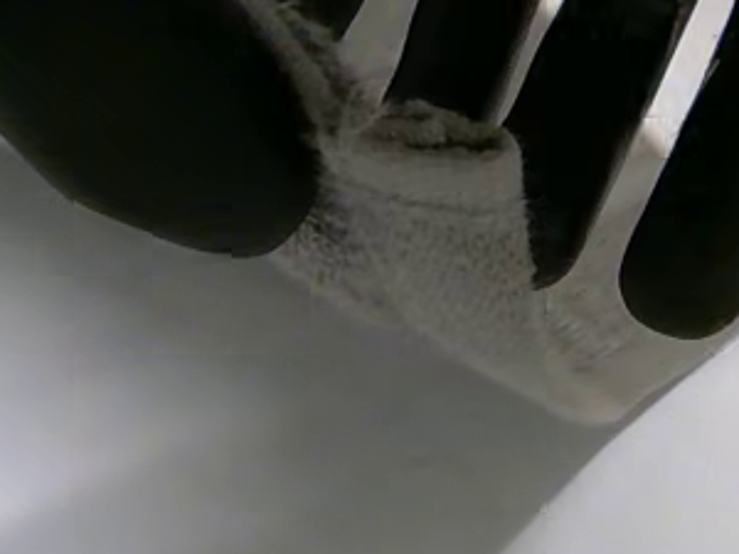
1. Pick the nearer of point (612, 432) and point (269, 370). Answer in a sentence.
Point (269, 370) is closer to the camera.
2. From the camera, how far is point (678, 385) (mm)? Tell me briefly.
Maybe 404 mm.
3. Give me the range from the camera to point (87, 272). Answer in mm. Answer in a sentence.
It's roughly 315 mm from the lens.
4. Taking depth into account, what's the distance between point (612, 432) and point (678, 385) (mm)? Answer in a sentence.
My estimate is 47 mm.
